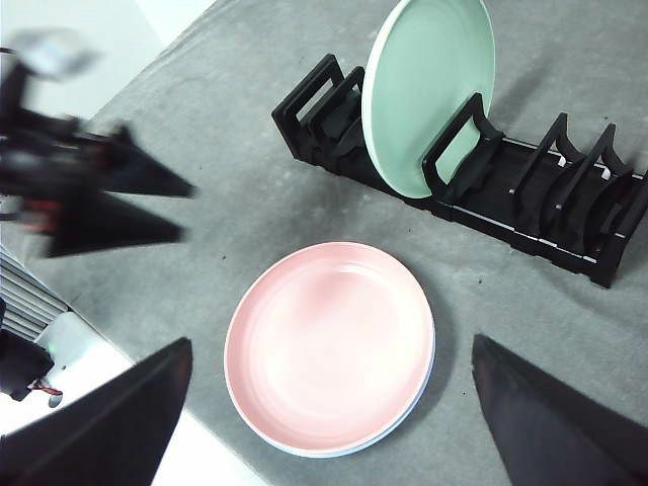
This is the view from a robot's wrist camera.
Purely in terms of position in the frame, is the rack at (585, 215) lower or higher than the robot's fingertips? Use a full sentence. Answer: The rack at (585, 215) is higher in the frame.
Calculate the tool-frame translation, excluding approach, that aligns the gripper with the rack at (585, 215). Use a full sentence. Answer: In the gripper's own frame, pointing the fingers straight at the rack at (585, 215) calls for a shift of 22.9 cm right and 5.6 cm down.
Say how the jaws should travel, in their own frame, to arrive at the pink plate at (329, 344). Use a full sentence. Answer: In the end effector's own frame, reaching the pink plate at (329, 344) takes a move of 0.3 cm left, 18.1 cm down and 27.2 cm forward.
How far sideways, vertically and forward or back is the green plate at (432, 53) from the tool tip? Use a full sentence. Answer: Along the gripper's own axes, the green plate at (432, 53) is offset from the fingertips by 9.7 cm right, 8.2 cm up and 37.2 cm forward.
